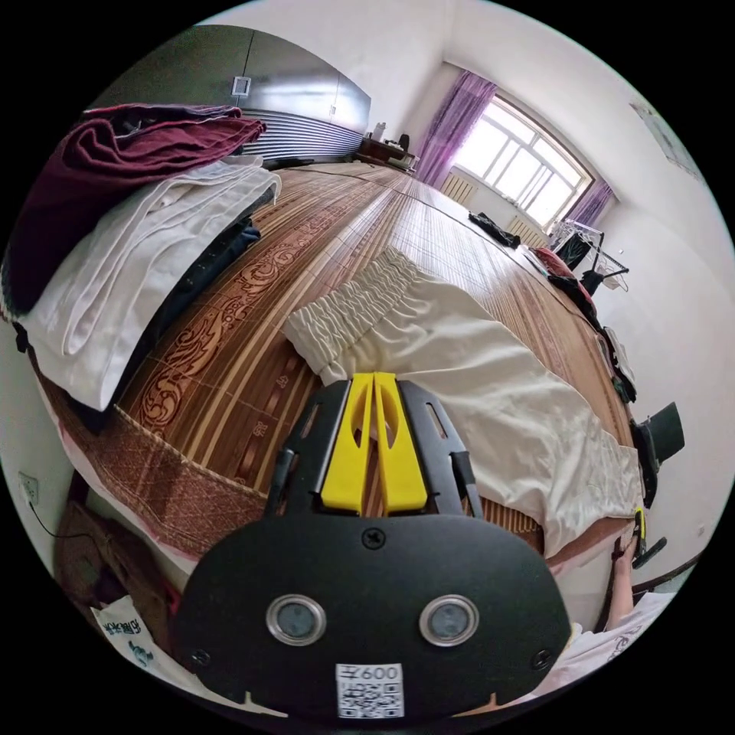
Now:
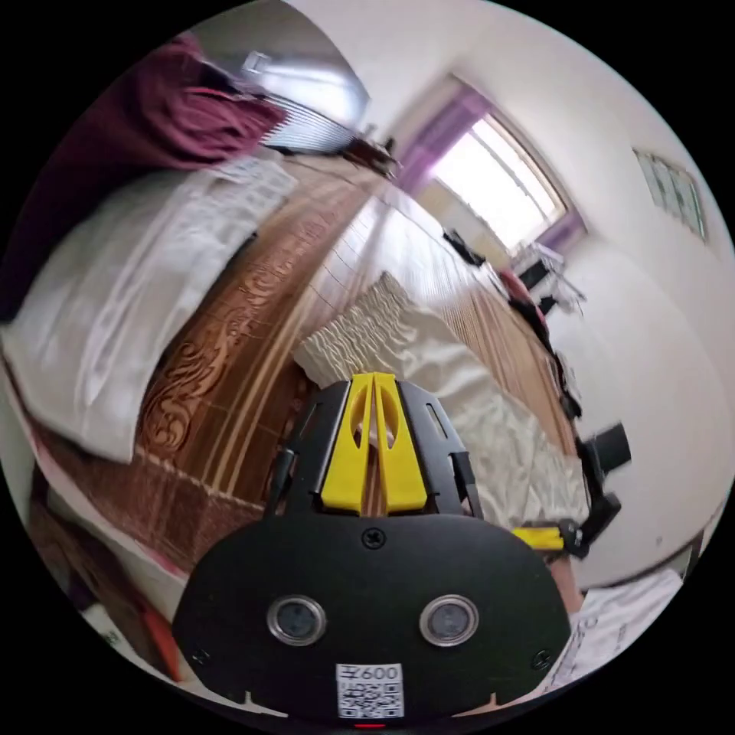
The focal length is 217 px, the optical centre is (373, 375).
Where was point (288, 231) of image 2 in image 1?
[292, 228]
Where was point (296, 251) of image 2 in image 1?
[298, 243]
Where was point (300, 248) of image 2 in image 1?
[303, 240]
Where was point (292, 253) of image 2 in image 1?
[293, 245]
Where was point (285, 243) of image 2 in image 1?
[288, 238]
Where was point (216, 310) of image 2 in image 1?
[219, 298]
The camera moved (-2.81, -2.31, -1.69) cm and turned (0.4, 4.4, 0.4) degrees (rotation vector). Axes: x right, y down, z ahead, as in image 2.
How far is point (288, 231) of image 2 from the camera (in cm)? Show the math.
Match in image 1: (292, 228)
Lens distortion: too large to triangulate
Depth ≈ 60.8 cm
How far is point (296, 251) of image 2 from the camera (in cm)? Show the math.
Match in image 1: (298, 243)
Lens distortion: too large to triangulate
Depth ≈ 57.6 cm
